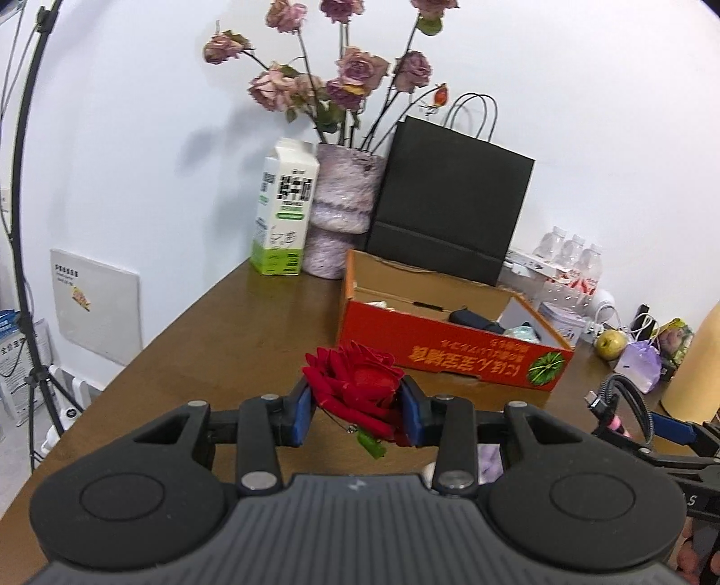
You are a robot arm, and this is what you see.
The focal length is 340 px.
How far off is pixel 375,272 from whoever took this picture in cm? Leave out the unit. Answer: 58.4
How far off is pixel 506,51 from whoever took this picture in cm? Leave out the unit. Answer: 52.5
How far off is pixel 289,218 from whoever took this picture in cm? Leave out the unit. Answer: 53.8
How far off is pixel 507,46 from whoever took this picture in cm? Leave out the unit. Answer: 51.9
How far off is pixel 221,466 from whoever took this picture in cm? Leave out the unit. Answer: 20.7
